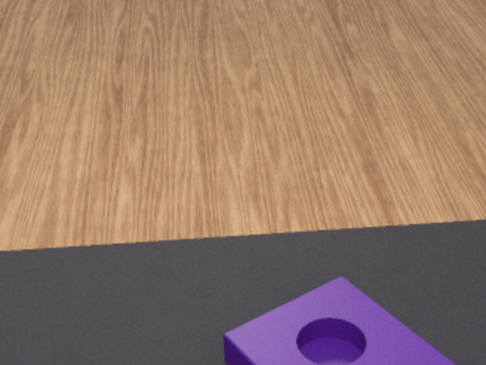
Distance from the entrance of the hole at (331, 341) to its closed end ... 1 cm
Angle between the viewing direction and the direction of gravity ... 58°
